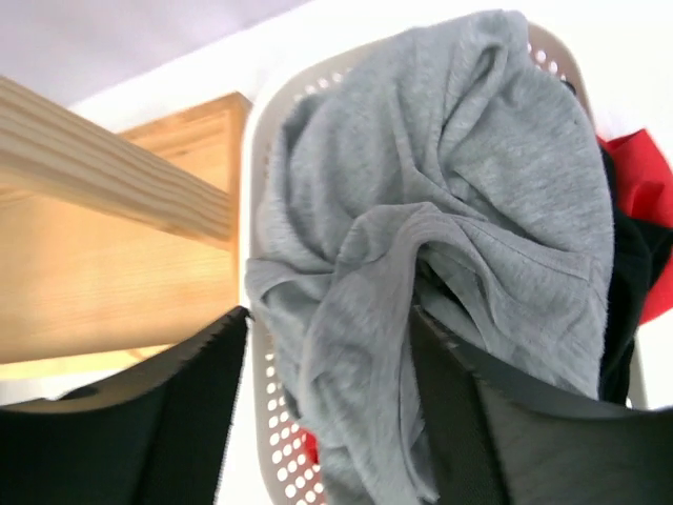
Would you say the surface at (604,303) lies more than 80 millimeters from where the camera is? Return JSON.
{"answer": true}
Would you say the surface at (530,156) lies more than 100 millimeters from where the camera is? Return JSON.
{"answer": true}
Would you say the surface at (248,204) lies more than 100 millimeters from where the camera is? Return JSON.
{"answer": true}
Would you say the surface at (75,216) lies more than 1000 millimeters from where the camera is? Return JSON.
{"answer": false}
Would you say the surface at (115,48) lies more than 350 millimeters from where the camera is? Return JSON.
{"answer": true}
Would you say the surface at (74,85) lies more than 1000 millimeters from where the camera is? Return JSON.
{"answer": false}
